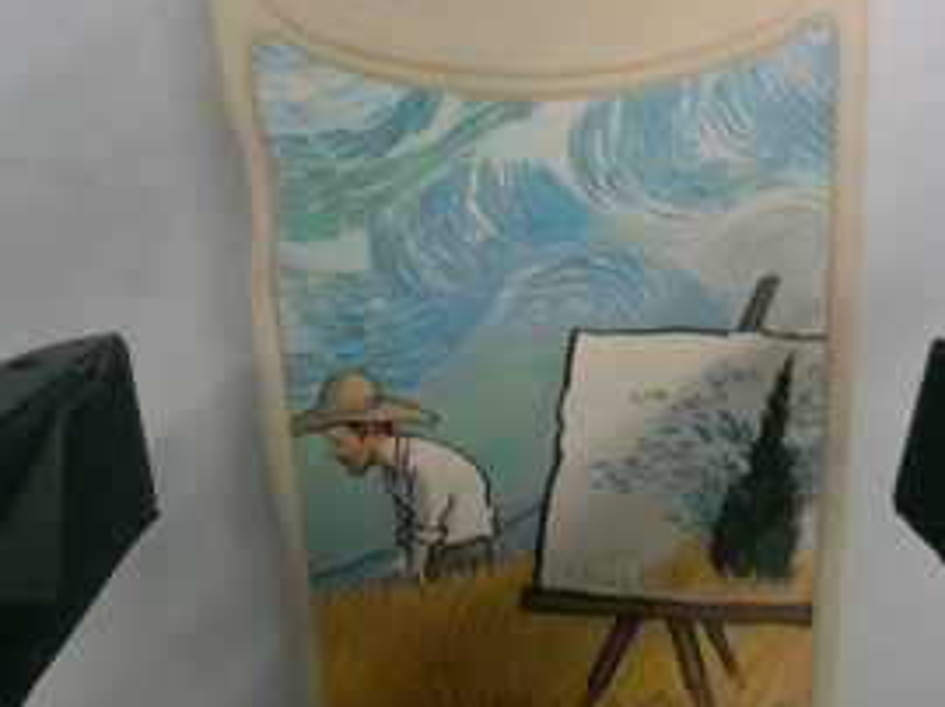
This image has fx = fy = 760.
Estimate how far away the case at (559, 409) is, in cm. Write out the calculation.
Actual span ≈ 7.9 cm
Edges: (264, 409), (848, 409)
Span in pixels = 848 - 264 = 584 px
Distance = focal length * actual span / span in pixels = 760 * 7.9 / 584 = 10.3 cm
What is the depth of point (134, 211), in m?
0.10
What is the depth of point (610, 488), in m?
0.10
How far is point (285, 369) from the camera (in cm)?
9.7
